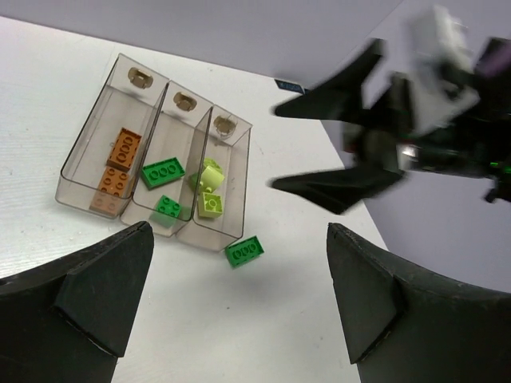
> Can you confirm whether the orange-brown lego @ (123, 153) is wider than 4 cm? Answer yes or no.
No.
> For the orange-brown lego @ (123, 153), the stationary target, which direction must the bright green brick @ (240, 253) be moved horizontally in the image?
Left.
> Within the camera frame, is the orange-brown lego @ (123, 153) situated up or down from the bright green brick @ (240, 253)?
Up.
